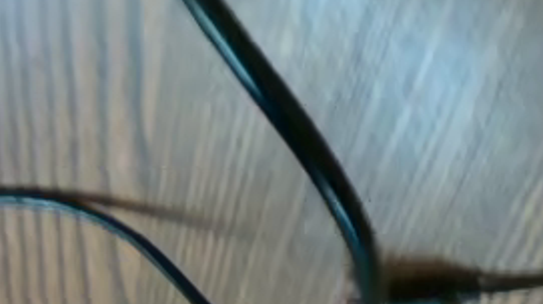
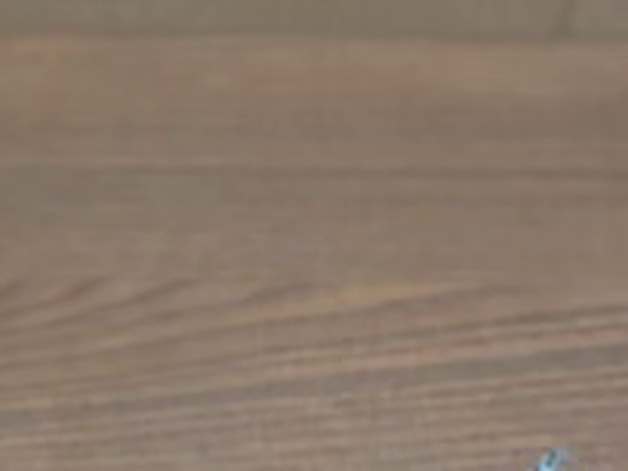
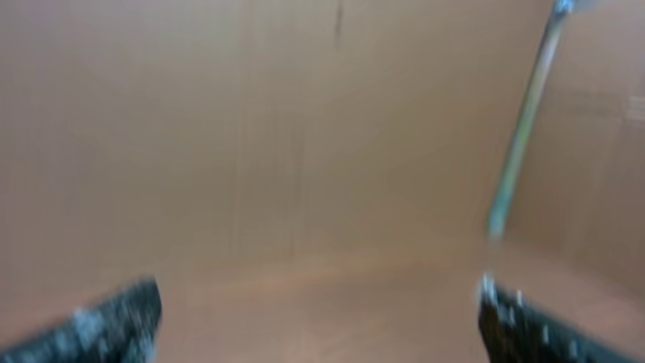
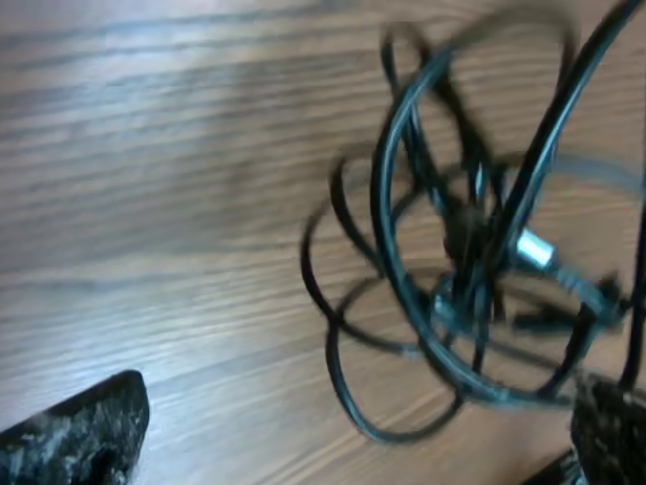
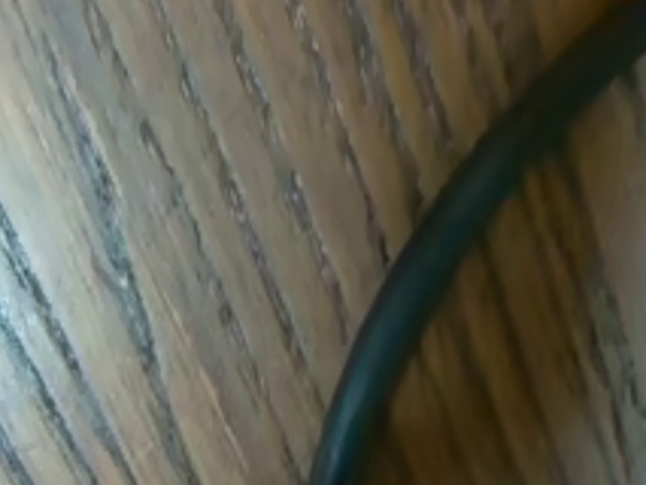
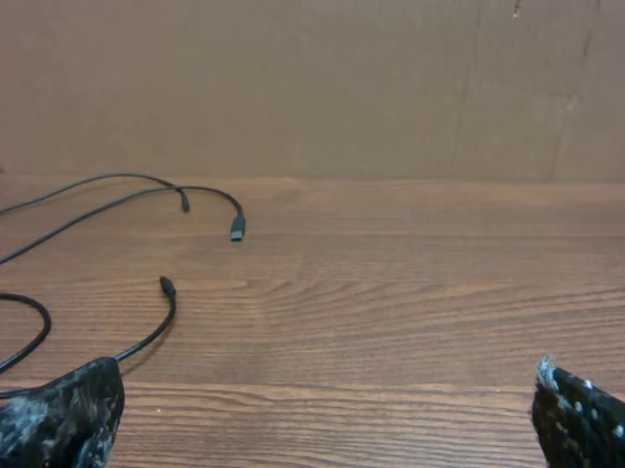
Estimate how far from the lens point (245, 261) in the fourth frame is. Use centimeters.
24.4 centimeters
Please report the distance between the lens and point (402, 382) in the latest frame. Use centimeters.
29.9 centimeters
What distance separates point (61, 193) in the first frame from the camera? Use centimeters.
23.5 centimeters
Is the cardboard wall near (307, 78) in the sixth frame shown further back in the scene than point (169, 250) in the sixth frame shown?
Yes
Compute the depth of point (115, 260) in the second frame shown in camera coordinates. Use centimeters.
40.9 centimeters
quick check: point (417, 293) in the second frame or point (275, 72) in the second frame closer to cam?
Point (417, 293) in the second frame
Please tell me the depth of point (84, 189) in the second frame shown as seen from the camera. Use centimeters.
45.0 centimeters
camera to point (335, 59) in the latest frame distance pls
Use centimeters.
53.9 centimeters
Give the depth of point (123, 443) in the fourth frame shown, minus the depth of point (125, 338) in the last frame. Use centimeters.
-25.5 centimeters
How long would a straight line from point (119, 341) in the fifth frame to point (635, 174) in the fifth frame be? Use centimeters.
4.6 centimeters
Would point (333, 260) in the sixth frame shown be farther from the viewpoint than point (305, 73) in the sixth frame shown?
No
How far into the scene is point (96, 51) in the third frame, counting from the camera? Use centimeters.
50.5 centimeters
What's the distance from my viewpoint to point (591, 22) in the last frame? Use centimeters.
50.0 centimeters
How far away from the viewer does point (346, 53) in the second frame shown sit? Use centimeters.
61.4 centimeters
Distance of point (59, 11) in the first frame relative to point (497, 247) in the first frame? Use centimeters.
15.8 centimeters
